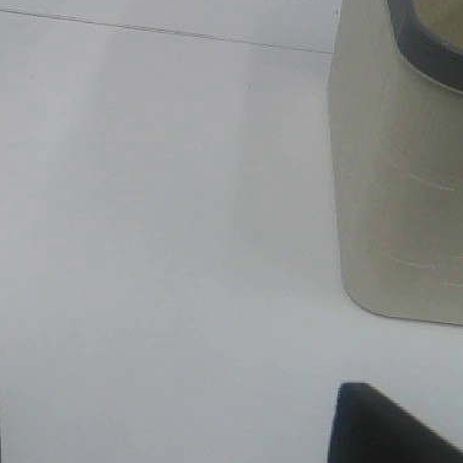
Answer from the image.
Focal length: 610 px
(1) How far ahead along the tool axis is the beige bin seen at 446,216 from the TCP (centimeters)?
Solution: Around 23.4 centimetres.
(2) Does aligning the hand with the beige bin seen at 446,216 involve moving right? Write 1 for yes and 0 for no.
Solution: 1
